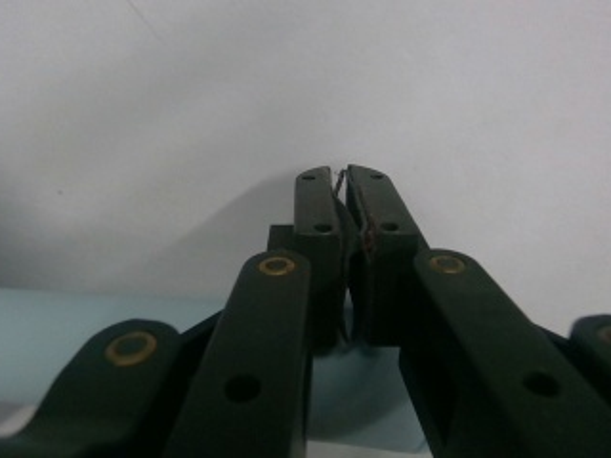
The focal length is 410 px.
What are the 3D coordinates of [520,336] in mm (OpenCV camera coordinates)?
(30, 15, 56)

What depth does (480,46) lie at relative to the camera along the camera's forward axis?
4.48 inches

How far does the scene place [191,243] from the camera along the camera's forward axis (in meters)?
0.10

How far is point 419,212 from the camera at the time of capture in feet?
0.36

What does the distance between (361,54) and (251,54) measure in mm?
30

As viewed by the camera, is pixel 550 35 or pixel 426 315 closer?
pixel 426 315

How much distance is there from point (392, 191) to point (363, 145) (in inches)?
0.96

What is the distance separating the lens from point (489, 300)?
2.50 inches

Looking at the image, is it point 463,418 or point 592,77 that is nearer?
point 463,418

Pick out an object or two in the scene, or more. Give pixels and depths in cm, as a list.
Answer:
- blue handle (29,334): 8.0 cm

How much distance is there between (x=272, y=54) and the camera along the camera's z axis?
0.11 m

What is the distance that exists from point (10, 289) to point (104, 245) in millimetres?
21

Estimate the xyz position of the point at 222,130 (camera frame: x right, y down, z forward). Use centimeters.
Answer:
(-2.1, -2.5, 10.7)

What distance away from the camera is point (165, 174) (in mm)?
106

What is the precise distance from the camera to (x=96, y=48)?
106 millimetres

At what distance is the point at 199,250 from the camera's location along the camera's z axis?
0.10m

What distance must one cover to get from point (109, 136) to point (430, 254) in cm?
8.3
